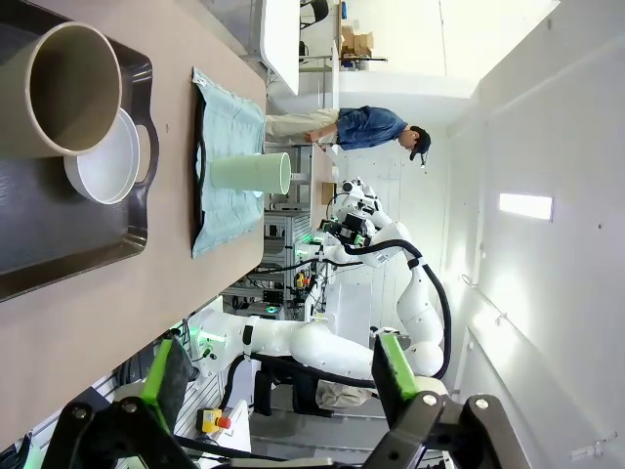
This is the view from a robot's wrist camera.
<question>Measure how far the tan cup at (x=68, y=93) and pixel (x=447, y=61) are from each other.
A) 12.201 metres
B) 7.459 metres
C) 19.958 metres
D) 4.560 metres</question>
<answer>D)</answer>
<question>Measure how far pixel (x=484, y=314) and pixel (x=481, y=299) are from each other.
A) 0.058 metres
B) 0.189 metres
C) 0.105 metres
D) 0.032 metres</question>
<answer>B)</answer>
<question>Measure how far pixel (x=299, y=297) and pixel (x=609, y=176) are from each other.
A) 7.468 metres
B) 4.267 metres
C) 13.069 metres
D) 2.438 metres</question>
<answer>D)</answer>
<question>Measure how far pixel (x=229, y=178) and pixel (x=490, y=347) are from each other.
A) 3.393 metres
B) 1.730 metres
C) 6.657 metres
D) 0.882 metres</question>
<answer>A)</answer>
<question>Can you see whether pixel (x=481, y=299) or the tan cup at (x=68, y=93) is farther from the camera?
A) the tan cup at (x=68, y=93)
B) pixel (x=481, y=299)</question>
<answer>B)</answer>
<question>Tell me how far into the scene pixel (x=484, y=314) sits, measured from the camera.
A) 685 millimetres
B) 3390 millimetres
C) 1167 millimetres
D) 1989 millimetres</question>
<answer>B)</answer>
